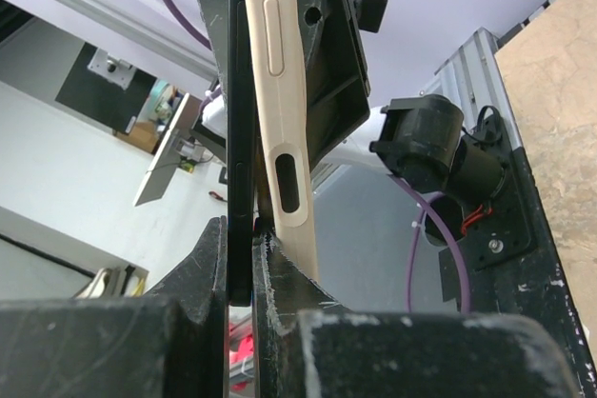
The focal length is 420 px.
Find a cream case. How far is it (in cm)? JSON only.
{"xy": [277, 84], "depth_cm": 10.4}
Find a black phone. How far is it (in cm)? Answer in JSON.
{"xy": [237, 131], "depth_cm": 11.3}
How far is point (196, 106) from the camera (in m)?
1.24
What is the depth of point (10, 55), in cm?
333.8
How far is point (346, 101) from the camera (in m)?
0.23
